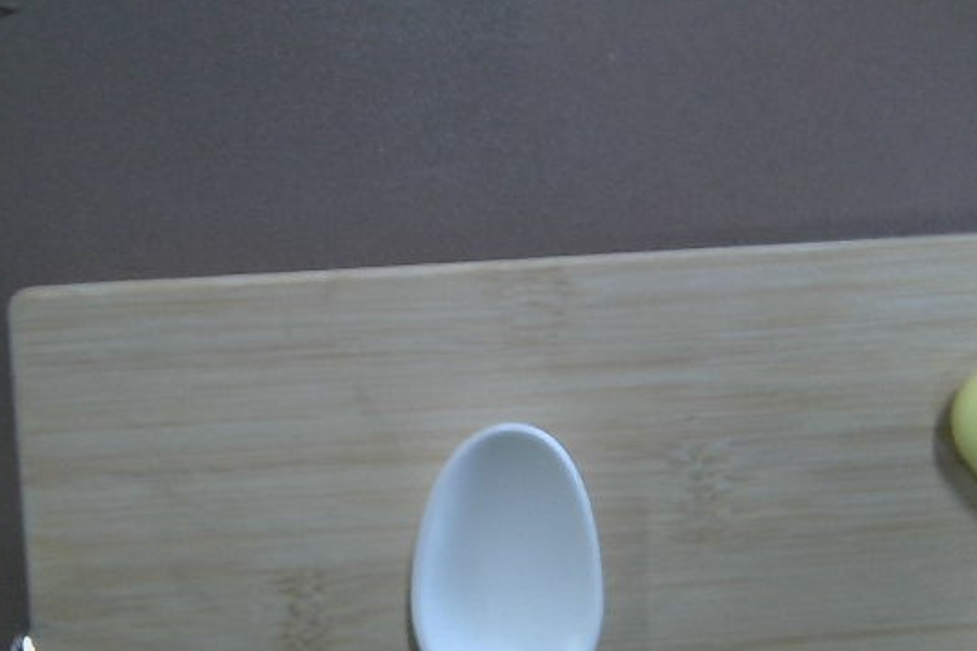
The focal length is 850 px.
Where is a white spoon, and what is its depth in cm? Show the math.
Position in the image: (506, 594)
Edge pixels: (416, 646), (597, 646)
Apparent span = 597 - 416 = 181 px
Real span ~ 3.1 cm
Distance = focal length * real span / apparent span = 850 * 3.1 / 181 = 14.6 cm
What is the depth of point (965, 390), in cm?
15.3
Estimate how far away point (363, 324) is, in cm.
15.3
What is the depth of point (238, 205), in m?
0.16
